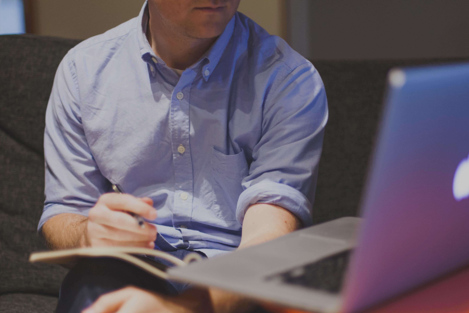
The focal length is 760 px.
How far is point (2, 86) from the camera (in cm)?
177.9
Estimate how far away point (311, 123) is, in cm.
141.4
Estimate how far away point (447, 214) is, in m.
0.966
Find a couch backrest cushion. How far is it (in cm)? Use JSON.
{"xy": [13, 163], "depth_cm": 177.2}
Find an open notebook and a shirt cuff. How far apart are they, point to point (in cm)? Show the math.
Open notebook: pixel (113, 253), depth ≈ 106.4 cm
Shirt cuff: pixel (276, 199), depth ≈ 131.7 cm
Difference across the image ≈ 24.5 cm
Depth difference = 131.7 - 106.4 = 25.3 cm
Distance = √(difference across the image² + depth difference²) = √(24.5² + 25.3²) = 35.2 cm
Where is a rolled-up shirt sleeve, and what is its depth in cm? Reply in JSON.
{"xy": [68, 152], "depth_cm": 152.9}
